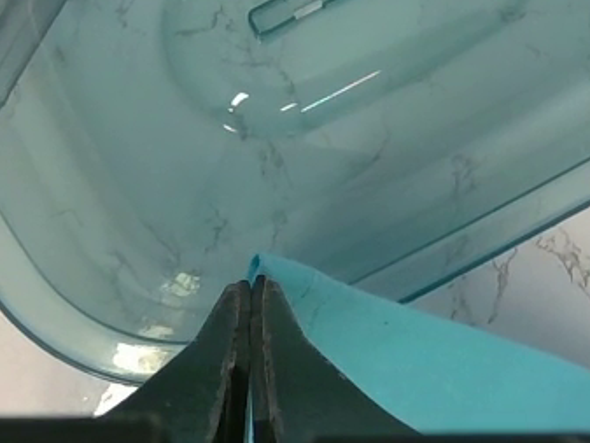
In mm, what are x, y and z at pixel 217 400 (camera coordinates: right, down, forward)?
(-10, 22, 85)

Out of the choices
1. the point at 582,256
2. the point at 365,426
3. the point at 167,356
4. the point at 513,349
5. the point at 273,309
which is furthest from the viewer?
the point at 582,256

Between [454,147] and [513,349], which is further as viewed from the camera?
[454,147]

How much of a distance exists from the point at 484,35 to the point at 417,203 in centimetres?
8.3

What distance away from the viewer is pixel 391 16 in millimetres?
312

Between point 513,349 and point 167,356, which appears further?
point 513,349

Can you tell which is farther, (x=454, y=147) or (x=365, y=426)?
(x=454, y=147)

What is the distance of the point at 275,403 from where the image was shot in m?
0.085

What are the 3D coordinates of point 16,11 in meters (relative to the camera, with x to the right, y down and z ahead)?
(-0.127, -0.096, 0.304)

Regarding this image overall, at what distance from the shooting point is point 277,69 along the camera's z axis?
0.308m

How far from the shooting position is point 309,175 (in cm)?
30.6

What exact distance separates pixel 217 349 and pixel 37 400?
223mm

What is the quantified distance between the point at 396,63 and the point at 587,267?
0.404 feet

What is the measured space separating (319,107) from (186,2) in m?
0.077

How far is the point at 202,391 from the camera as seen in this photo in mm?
88

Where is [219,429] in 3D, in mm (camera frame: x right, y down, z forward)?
(-9, 23, 77)

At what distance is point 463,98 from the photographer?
311 mm

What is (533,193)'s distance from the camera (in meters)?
0.234

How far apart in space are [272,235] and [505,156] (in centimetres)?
10.9

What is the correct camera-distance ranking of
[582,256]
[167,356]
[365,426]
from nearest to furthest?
[365,426] < [167,356] < [582,256]

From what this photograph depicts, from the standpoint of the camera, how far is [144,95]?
0.305m

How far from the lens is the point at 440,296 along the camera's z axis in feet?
1.001

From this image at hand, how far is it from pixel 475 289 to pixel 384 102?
9.2 cm
